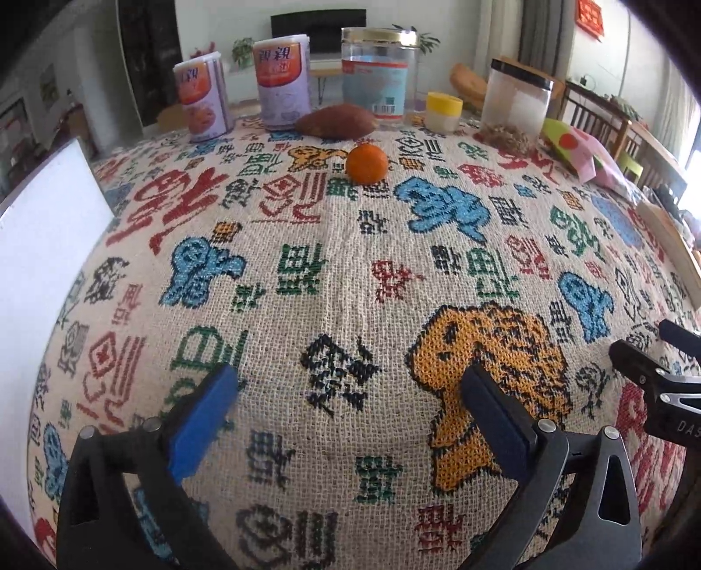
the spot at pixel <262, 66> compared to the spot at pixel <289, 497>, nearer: spot at pixel <289, 497>
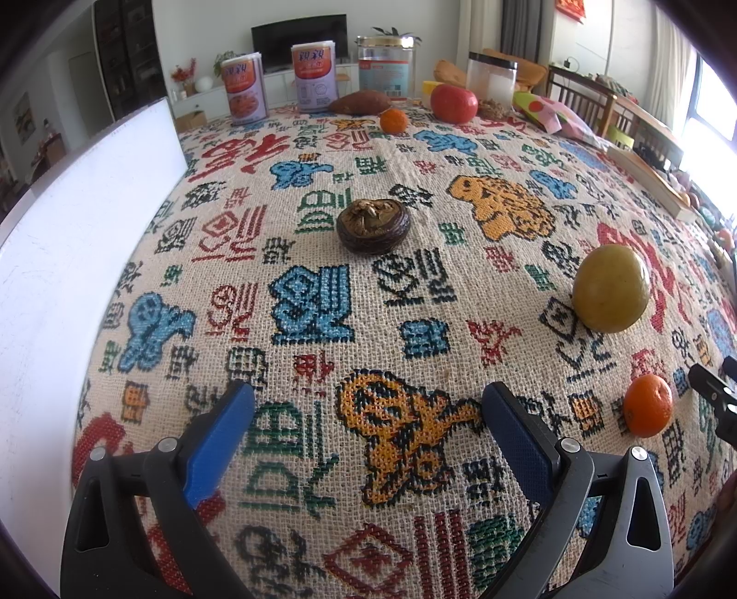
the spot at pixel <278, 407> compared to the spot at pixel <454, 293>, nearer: spot at pixel <278, 407>
